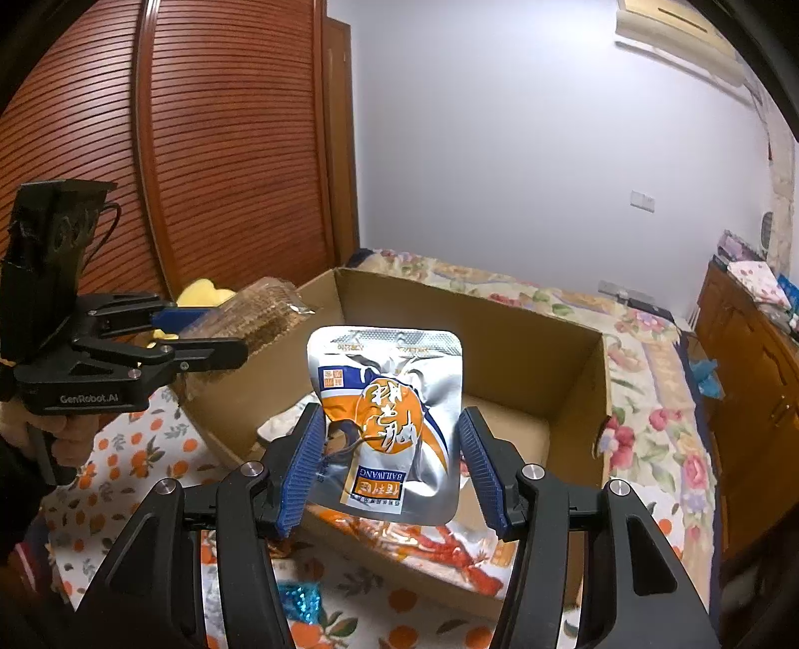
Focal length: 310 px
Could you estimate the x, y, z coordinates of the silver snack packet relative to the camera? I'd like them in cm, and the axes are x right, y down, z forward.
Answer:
(-0.2, 2.2, 11.8)
